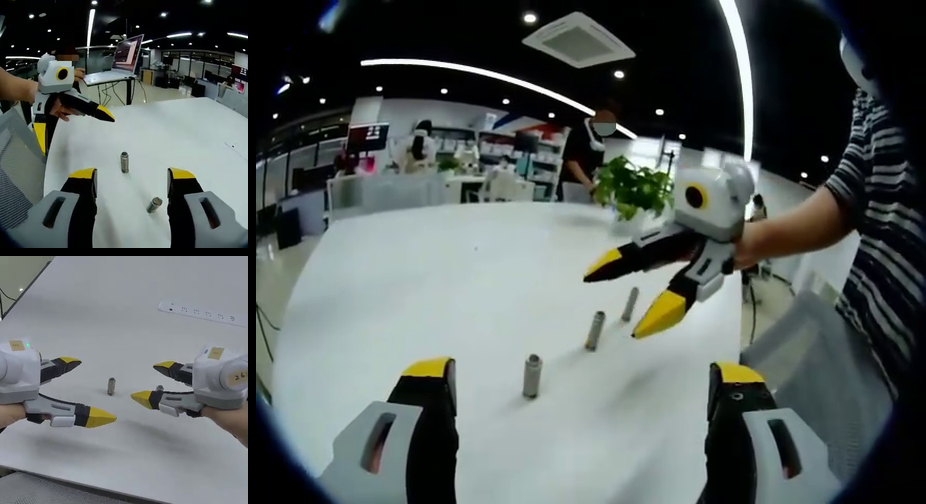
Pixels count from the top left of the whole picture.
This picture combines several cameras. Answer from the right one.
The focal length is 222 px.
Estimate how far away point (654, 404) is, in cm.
20.2
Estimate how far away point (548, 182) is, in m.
5.33
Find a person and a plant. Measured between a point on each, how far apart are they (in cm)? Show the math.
Person: pixel (586, 156), depth ≈ 141.1 cm
Plant: pixel (633, 188), depth ≈ 87.1 cm
Difference across the image ≈ 45.9 cm
Depth difference = 141.1 − 87.1 = 54.0 cm
Total distance = √(difference across the image² + depth difference²) = √(45.9² + 54.0²) = 70.9 cm
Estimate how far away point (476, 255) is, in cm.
46.5
